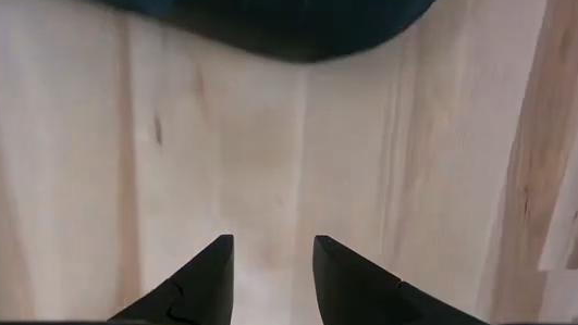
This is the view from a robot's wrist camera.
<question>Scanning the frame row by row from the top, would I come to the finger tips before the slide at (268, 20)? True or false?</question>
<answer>False</answer>
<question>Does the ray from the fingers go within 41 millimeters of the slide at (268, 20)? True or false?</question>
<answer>False</answer>
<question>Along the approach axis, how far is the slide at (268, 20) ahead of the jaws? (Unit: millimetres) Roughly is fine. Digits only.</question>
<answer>48</answer>
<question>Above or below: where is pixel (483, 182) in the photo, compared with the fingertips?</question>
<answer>Above</answer>
